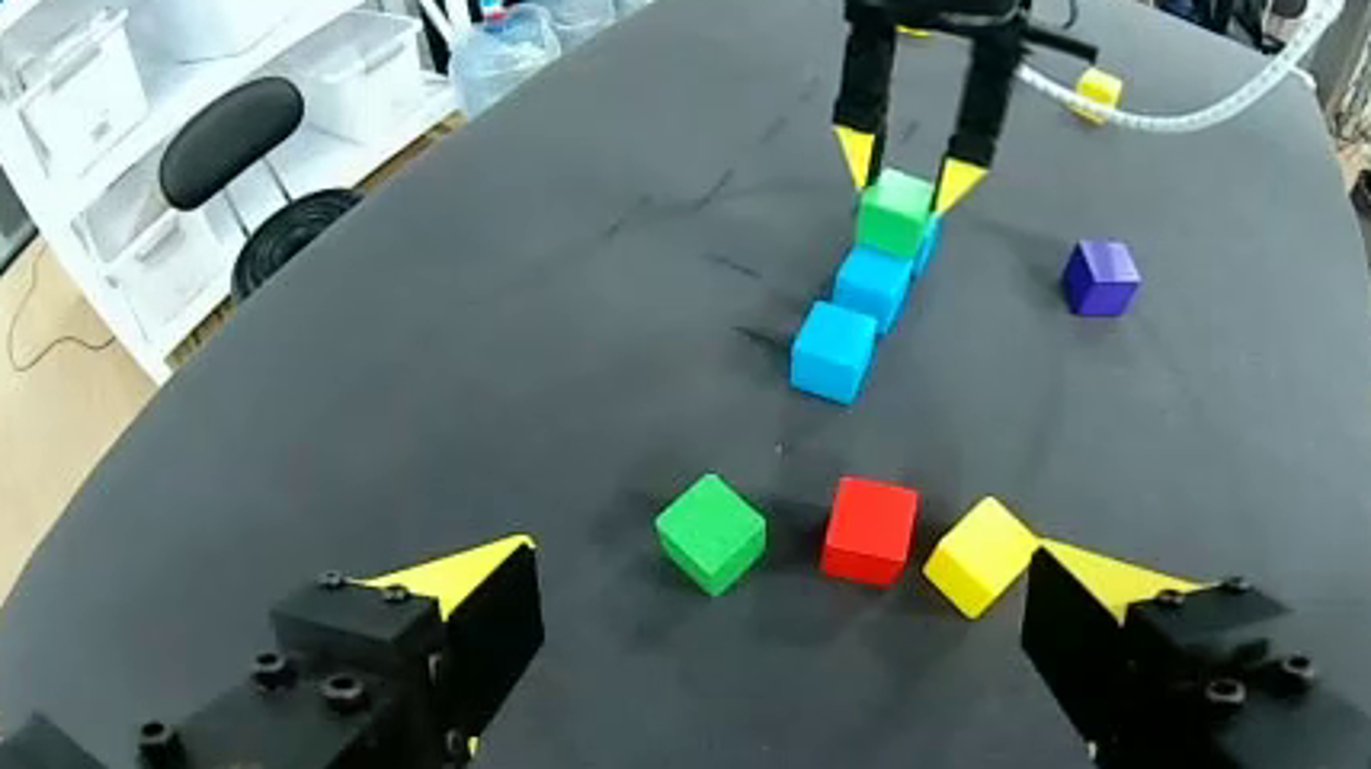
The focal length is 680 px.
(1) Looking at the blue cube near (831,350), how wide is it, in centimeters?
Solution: 3.3 centimeters
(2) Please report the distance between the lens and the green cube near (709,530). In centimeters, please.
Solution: 23.3 centimeters
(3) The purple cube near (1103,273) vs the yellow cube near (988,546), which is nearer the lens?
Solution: the yellow cube
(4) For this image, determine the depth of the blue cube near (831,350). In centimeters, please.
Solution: 29.0 centimeters
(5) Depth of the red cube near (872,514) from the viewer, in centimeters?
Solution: 23.9 centimeters
